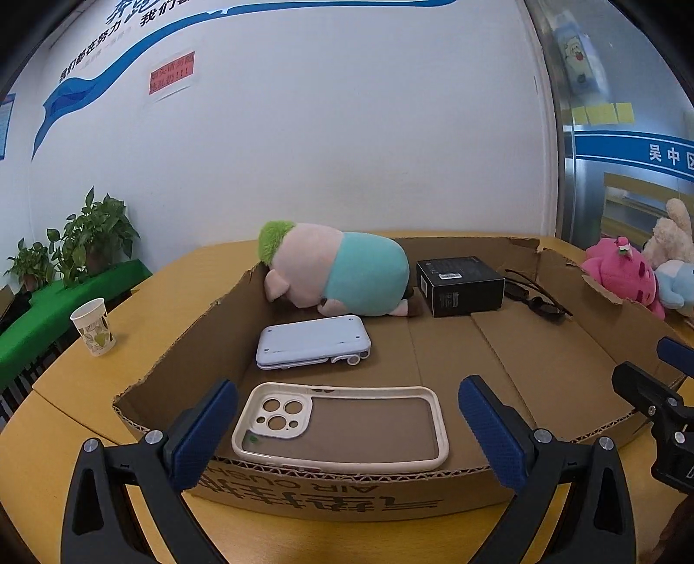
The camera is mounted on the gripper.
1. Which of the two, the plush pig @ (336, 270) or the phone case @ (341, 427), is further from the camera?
It would be the plush pig.
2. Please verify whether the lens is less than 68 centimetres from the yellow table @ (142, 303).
yep
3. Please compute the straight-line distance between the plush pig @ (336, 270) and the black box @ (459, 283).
Approximately 14.8 centimetres.
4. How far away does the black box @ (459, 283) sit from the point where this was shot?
29.9 centimetres.
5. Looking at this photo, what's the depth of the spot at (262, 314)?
The camera is 29.1 centimetres from the spot at (262, 314).
